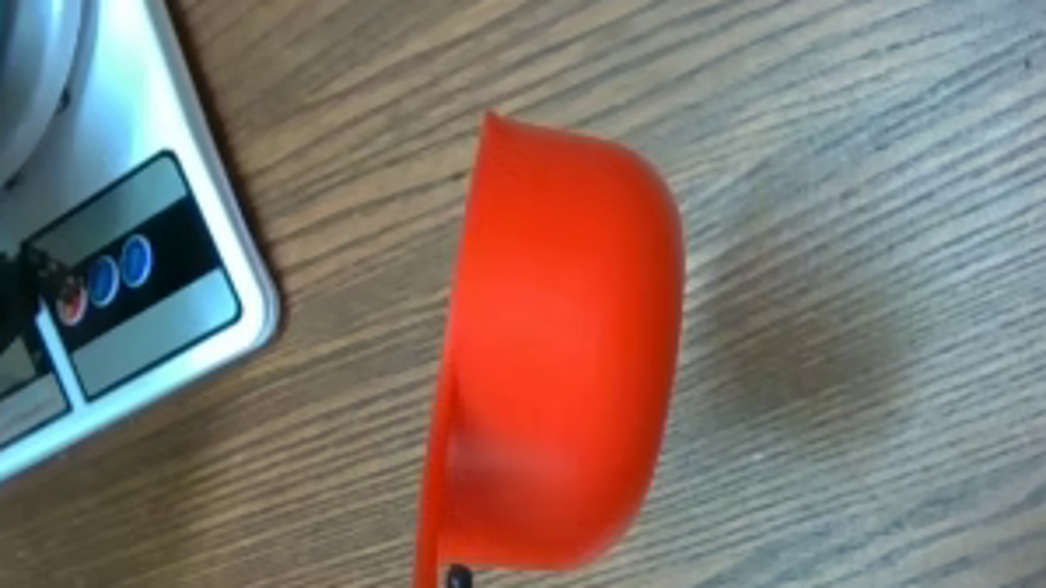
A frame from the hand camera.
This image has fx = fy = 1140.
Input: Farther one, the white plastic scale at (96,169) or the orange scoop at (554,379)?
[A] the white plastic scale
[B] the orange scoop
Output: [A]
